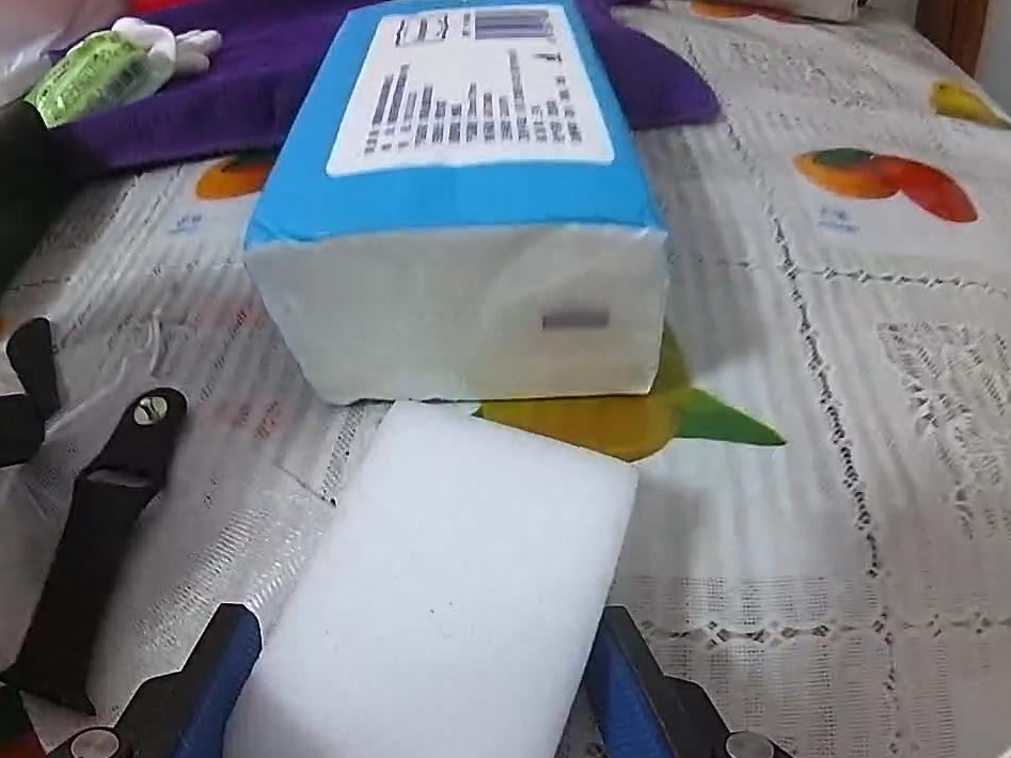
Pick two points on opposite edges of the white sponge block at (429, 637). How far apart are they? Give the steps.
Physical size ≈ 4.8 cm
Edge pixels: (297, 586), (575, 694)
Size in the image = √((575 - 297)² + (694 - 586)²) = 298 px
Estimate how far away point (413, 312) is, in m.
0.14
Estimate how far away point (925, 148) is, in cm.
21.9
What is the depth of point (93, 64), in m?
0.28
